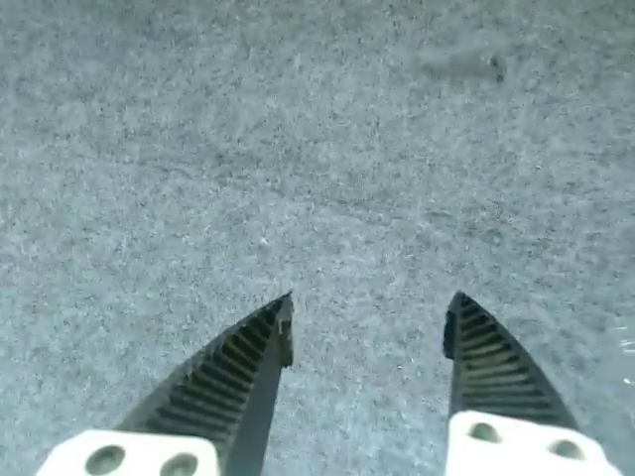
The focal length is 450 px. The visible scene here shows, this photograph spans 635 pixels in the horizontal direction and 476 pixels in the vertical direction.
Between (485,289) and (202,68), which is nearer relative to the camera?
(485,289)

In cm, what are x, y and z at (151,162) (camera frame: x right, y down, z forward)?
(-10.3, -4.7, 27.9)

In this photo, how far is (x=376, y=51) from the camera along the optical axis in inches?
10.14

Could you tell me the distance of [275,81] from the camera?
0.27 m

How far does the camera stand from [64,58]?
0.990ft

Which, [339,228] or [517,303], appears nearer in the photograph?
[517,303]

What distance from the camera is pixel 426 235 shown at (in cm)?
24.0

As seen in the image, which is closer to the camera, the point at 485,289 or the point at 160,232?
the point at 485,289

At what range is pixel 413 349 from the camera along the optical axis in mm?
234

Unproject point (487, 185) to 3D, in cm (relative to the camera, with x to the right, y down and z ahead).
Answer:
(9.0, -2.7, 23.6)

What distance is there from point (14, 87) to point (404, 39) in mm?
263

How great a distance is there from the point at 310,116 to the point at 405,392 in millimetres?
161

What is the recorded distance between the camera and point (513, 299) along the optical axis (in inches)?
8.93

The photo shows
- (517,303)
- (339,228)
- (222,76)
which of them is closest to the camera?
(517,303)

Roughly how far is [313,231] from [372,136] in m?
0.06

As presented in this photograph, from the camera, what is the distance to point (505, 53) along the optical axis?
0.795ft

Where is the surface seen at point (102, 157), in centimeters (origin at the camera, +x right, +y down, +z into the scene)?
(-13.6, -5.2, 28.6)

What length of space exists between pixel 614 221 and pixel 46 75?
0.35 m

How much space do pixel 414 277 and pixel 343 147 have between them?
0.08 m

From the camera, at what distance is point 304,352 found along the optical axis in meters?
0.25

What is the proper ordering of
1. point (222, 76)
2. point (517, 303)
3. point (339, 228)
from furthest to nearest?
point (222, 76) > point (339, 228) > point (517, 303)

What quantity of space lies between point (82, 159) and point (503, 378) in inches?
11.16

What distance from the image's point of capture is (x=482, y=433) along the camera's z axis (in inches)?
3.11
